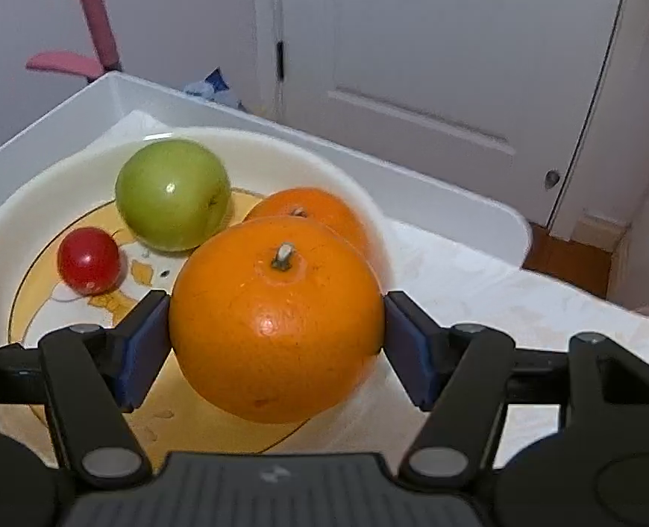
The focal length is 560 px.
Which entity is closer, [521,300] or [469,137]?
[521,300]

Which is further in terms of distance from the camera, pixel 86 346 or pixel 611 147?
pixel 611 147

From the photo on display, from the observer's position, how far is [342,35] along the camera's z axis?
1.205m

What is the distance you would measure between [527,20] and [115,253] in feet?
3.292

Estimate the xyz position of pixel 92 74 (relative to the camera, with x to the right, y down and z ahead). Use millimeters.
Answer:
(-222, -177, 479)

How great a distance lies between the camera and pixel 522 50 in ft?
3.377

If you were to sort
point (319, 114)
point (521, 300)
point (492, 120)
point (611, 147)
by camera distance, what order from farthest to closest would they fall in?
point (319, 114) → point (492, 120) → point (611, 147) → point (521, 300)

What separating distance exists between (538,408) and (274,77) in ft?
4.241

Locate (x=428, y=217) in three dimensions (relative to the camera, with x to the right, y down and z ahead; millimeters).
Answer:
(53, -23, 278)

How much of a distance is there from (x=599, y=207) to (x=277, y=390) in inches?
50.31

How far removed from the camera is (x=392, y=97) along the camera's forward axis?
4.168 feet

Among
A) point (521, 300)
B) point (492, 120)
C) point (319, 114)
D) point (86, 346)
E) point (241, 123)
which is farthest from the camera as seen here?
point (319, 114)

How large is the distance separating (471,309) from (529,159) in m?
1.060

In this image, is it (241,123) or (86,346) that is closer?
(86,346)

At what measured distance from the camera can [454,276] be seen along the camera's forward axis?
272 millimetres

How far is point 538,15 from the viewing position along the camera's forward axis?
957mm

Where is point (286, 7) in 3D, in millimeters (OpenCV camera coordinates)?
(-83, -601, 1214)

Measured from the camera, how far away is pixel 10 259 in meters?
0.243

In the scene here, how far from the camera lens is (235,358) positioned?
0.121 metres

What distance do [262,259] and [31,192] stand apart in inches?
7.31

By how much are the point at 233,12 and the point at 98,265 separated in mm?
1106

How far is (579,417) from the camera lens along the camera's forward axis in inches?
2.78

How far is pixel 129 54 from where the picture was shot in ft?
3.092
